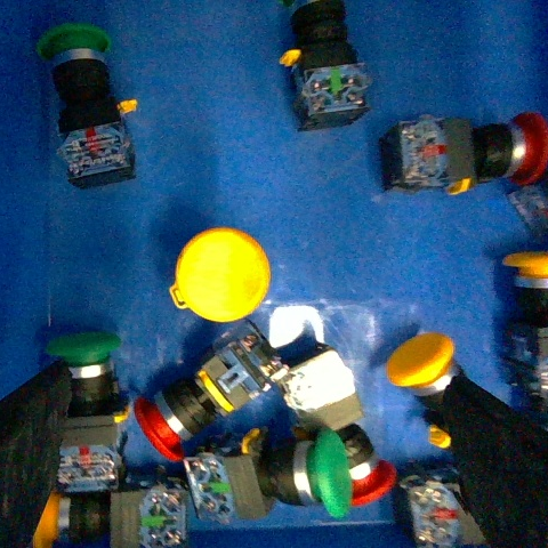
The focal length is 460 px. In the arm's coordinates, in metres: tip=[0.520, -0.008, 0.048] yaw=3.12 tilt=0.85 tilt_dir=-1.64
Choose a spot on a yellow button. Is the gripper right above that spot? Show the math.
Yellow button: pixel (223, 275)
Where the gripper would land: (213, 407)
Offset right in the image ~ -0.001 m
Offset up in the image ~ 0.047 m
Image right, in the arm's axes = (cos(yaw), sin(yaw)) = (cos(3.12), sin(3.12)) = (-1.000, 0.022)
Image up, in the arm's axes = (-sin(yaw), cos(yaw)) = (-0.022, -1.000)
Move = offset right * image right + offset up * image up = -0.001 * (-1.000, 0.022) + 0.047 * (-0.022, -1.000) = (0.000, -0.047) m
New position = tip + move = (0.520, -0.008) + (0.000, -0.047) = (0.520, -0.055) m
Distance to move = sqrt(0.000**2 + (-0.047)**2) = 0.047 m
Lined up (within 0.02 m)? 0.047 >= 0.02, so no
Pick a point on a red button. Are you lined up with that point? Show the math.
Red button: pixel (192, 407)
Where the gripper would land: (213, 407)
Offset right in the image ~ -0.010 m
Offset up in the image ~ 0.000 m
Image right, in the arm's axes = (cos(yaw), sin(yaw)) = (cos(3.12), sin(3.12)) = (-1.000, 0.022)
Image up, in the arm's axes = (-sin(yaw), cos(yaw)) = (-0.022, -1.000)
Move = offset right * image right + offset up * image up = -0.010 * (-1.000, 0.022) + 0.000 * (-0.022, -1.000) = (0.010, 0.000) m
New position = tip + move = (0.520, -0.008) + (0.010, 0.000) = (0.530, -0.008) m
Distance to move = sqrt(0.010**2 + 0.000**2) = 0.010 m
Lined up (within 0.02 m)? 0.010 < 0.02, so yes
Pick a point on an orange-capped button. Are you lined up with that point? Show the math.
Orange-capped button: pixel (420, 361)
Where the gripper would land: (213, 407)
Offset right in the image ~ 0.105 m
Offset up in the image ~ 0.023 m
Image right, in the arm's axes = (cos(yaw), sin(yaw)) = (cos(3.12), sin(3.12)) = (-1.000, 0.022)
Image up, in the arm's axes = (-sin(yaw), cos(yaw)) = (-0.022, -1.000)
Move = offset right * image right + offset up * image up = 0.105 * (-1.000, 0.022) + 0.023 * (-0.022, -1.000) = (-0.106, -0.021) m
New position = tip + move = (0.520, -0.008) + (-0.106, -0.021) = (0.414, -0.029) m
Distance to move = sqrt((-0.106)**2 + (-0.021)**2) = 0.108 m
Lined up (within 0.02 m)? 0.108 >= 0.02, so no
